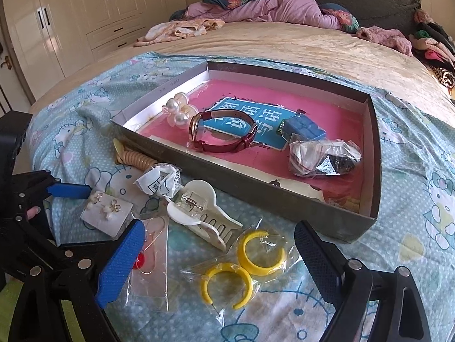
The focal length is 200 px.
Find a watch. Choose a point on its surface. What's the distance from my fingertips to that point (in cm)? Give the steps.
Where the fingertips would meet: pixel (221, 223), depth ≈ 12.9 cm
Watch: pixel (243, 142), depth ≈ 20.4 cm
Forward = object depth - fingertip depth = 20.4 - 12.9 = 7.5 cm
Right of the fingertips ≈ 2.4 cm
Down from the fingertips ≈ -6.4 cm
Straight-line distance = sqrt(forward^2 + right^2 + down^2) = sqrt(7.5^2 + 2.4^2 + (-6.4)^2) = 10.1 cm
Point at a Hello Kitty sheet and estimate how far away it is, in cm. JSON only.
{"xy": [288, 322], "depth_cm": 10.3}
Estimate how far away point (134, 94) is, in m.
0.38
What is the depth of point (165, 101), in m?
0.30
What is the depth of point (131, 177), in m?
0.22
